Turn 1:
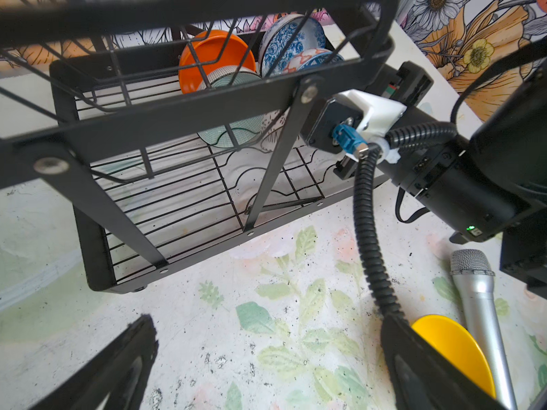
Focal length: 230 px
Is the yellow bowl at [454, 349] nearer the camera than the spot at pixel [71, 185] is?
nope
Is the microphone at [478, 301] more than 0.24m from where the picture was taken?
yep
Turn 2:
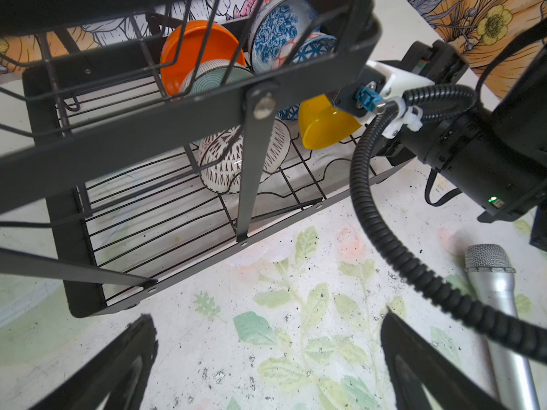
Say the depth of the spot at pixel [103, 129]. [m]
about 0.060m
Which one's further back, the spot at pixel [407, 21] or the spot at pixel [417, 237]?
the spot at pixel [407, 21]
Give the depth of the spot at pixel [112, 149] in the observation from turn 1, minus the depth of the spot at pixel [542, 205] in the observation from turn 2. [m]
-0.094m
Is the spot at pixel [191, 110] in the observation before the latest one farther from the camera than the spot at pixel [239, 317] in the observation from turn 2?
nope
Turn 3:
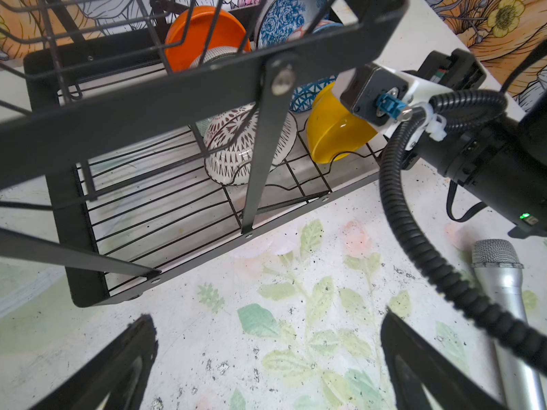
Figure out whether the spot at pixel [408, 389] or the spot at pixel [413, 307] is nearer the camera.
the spot at pixel [408, 389]
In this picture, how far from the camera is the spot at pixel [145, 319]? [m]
about 0.088m
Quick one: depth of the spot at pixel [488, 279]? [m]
about 0.304m
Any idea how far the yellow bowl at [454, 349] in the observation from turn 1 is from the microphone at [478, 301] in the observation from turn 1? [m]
about 0.083m
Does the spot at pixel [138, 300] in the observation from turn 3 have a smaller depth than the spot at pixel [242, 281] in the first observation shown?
yep
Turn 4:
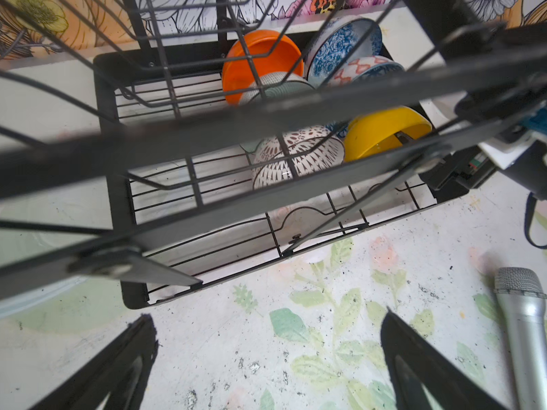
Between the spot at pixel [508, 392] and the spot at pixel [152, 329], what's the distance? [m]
about 0.443m
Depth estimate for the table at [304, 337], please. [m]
about 0.280m
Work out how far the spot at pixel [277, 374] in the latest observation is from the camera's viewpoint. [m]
about 0.264m
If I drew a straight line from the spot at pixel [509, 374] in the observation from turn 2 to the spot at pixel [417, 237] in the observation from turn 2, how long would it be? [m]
about 0.166m
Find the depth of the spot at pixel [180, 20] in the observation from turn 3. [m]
about 0.245m
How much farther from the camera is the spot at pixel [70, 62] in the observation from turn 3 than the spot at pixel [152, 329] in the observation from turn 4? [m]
0.182m
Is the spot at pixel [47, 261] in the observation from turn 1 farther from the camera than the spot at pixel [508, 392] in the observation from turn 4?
nope
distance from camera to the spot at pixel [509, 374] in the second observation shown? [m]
about 0.278m
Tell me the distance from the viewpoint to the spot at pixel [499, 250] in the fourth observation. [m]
about 0.368m
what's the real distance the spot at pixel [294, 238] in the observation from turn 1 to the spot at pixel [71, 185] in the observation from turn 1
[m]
about 0.275m
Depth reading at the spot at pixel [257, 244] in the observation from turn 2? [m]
about 0.304m
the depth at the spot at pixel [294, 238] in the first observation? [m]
about 0.333m
